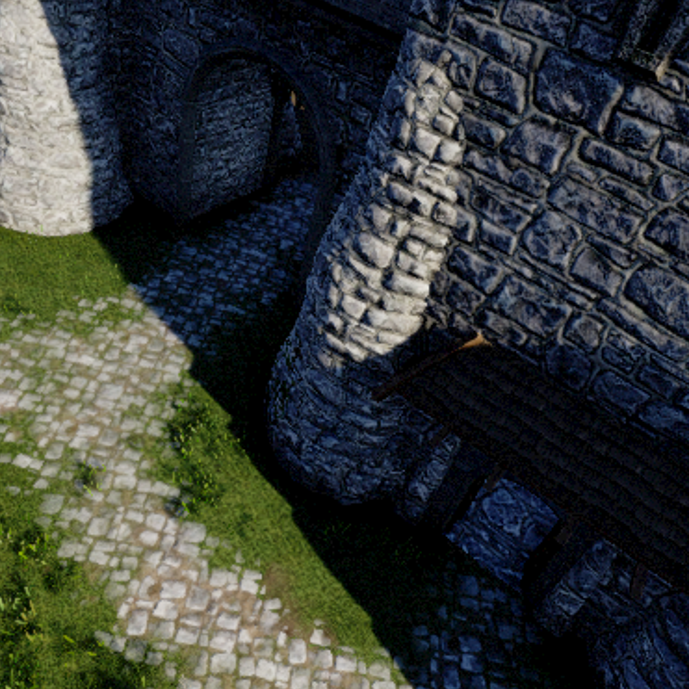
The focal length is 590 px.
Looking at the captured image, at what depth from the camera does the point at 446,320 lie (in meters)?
10.3

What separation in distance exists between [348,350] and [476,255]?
10.4ft

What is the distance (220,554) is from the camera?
1224 cm

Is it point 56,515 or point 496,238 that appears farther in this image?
point 56,515

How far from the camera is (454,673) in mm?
11604

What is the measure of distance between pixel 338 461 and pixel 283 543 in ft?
6.13

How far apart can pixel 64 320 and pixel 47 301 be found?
828 millimetres

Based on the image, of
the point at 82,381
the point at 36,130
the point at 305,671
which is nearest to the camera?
the point at 305,671

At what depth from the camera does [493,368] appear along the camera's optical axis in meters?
9.89

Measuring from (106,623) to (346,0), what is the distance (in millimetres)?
12249

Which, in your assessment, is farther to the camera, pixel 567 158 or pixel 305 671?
pixel 305 671

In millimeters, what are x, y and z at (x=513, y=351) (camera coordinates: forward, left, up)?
(9840, -2809, -57)

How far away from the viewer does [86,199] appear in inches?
678

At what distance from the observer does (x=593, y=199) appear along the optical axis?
772 centimetres

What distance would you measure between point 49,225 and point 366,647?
13.6 m

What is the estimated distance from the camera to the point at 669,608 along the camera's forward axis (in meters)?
10.7

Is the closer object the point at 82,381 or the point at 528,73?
the point at 528,73

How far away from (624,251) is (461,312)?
295 cm

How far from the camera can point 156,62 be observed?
52.3ft

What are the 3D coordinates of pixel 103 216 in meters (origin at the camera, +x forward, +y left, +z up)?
(17.94, 7.29, 3.99)

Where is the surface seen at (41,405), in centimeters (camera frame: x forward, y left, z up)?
(1359, 654, -119)

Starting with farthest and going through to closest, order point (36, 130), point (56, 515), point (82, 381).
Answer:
1. point (36, 130)
2. point (82, 381)
3. point (56, 515)

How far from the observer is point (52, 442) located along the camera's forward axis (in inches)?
515
